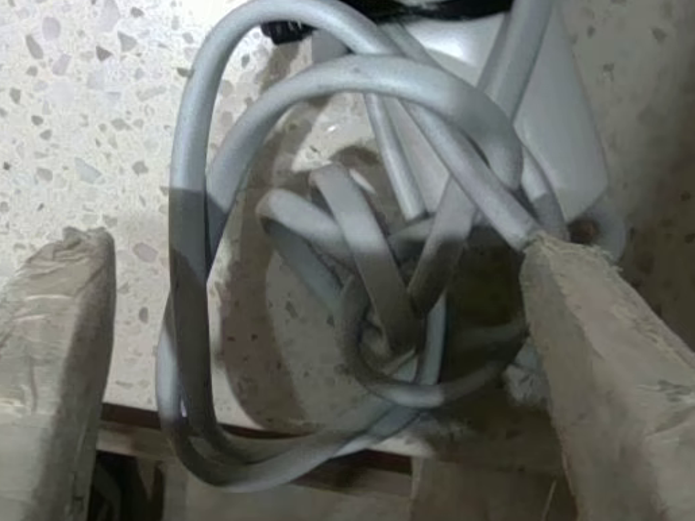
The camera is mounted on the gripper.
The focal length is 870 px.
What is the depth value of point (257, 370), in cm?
Around 21.3 centimetres.
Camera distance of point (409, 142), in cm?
Around 16.0 centimetres.
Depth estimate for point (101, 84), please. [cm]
Around 19.2 centimetres.
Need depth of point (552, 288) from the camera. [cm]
Around 12.6 centimetres.
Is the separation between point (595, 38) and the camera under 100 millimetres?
No.
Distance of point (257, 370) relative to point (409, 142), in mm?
Around 79 millimetres.
